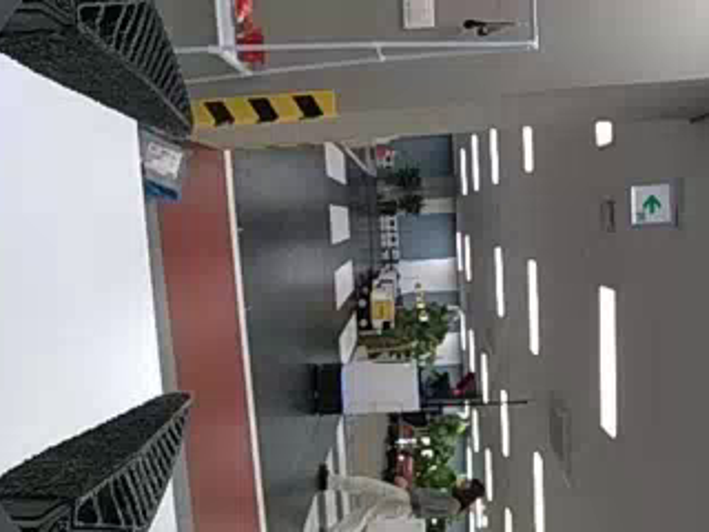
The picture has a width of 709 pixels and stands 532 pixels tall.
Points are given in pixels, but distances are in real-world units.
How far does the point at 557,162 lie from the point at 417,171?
9.001 metres

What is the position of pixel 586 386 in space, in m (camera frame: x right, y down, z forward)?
(2.288, 1.193, 4.583)

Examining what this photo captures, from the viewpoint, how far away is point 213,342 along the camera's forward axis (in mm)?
2719

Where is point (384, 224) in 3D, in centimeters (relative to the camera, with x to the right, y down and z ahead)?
(91.7, -122.4, 1430.6)

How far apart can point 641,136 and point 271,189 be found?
9.234 feet

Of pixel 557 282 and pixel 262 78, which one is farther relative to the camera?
pixel 557 282

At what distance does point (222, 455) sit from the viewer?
271.9cm

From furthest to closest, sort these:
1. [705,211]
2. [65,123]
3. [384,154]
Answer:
[384,154]
[705,211]
[65,123]

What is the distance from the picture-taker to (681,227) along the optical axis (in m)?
2.751

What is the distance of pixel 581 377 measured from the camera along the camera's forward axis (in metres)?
4.667

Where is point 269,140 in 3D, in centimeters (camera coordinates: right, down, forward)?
(-45.0, -67.0, 259.5)

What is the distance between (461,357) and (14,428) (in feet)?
43.712

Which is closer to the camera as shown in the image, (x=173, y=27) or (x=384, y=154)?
(x=173, y=27)

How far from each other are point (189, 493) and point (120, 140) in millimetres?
2257

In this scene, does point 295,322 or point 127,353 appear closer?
point 127,353

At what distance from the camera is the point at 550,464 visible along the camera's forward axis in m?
5.854

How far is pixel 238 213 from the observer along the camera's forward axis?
3.224 meters

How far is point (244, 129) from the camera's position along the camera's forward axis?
7.690 ft

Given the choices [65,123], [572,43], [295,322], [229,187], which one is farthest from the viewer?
[295,322]

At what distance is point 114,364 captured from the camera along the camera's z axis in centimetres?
45.3

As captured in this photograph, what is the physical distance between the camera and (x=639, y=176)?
326.2 cm

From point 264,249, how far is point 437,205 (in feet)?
35.509

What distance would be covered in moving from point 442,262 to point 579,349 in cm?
938.3
